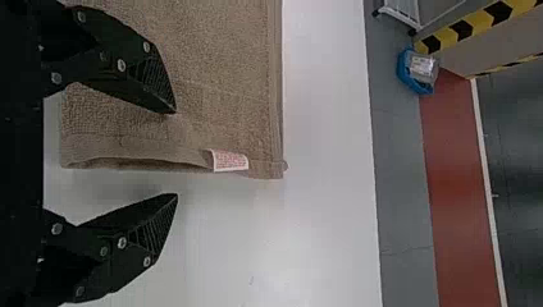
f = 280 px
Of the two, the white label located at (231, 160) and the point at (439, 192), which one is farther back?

I'd go with the point at (439, 192).

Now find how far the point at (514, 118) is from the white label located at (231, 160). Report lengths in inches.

145 inches

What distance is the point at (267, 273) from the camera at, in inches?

The depth is 9 inches.

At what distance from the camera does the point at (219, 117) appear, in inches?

Its depth is about 9 inches.

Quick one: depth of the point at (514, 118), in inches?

It's roughly 113 inches from the lens.

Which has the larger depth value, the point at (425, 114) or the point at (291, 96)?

The point at (425, 114), by depth.

